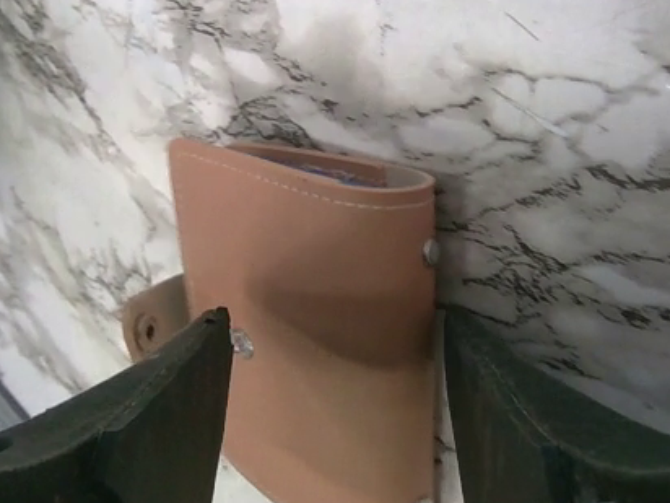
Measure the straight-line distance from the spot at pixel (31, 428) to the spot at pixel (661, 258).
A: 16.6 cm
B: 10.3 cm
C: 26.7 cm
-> B: 10.3 cm
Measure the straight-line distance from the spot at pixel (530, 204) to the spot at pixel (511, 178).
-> 0.7 cm
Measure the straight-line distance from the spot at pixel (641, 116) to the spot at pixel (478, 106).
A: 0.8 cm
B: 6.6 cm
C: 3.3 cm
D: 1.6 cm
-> C: 3.3 cm
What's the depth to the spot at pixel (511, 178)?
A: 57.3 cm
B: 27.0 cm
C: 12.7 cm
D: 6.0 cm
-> C: 12.7 cm
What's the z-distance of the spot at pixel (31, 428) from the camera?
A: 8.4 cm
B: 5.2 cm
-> A: 8.4 cm
